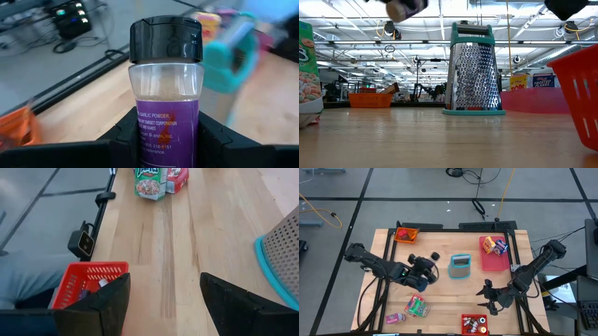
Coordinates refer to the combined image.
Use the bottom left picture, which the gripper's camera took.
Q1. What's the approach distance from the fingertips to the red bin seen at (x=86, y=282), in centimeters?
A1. 16.3

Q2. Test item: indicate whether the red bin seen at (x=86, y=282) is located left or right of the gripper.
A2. left

